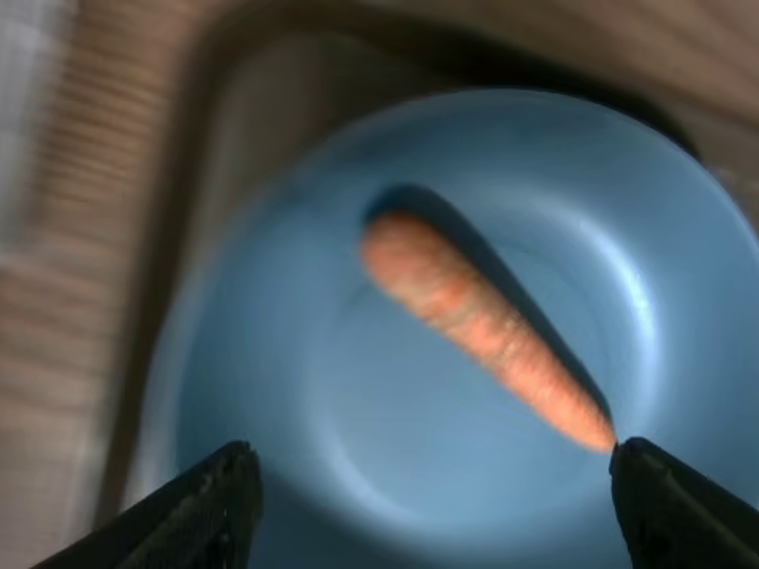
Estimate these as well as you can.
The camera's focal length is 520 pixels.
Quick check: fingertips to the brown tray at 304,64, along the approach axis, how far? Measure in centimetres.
12.4 centimetres
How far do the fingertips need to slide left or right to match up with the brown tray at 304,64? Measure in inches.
left: 1.7 inches
